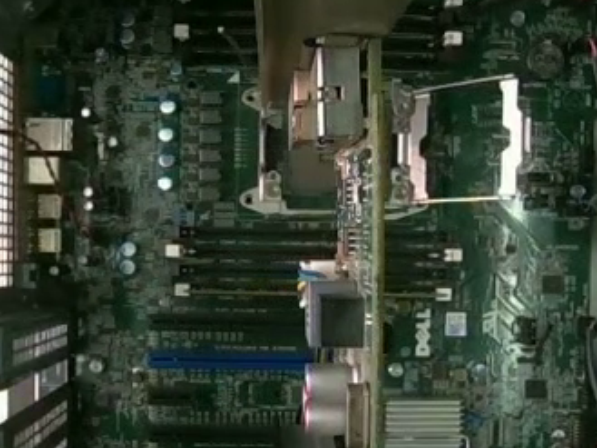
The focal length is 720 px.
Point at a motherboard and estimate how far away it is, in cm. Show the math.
Location: (205, 234)
Edges: (46, 267), (589, 255)
Span in pixels = √((589 - 46)² + (267 - 255)²) = 543 px
Physical span ≈ 29.9 cm
Depth = focal length · physical span / span in pixels = 720 · 29.9 / 543 = 39.6 cm
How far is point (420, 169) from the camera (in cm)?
38.2
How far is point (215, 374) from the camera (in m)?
0.397
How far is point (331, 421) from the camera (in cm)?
13.2
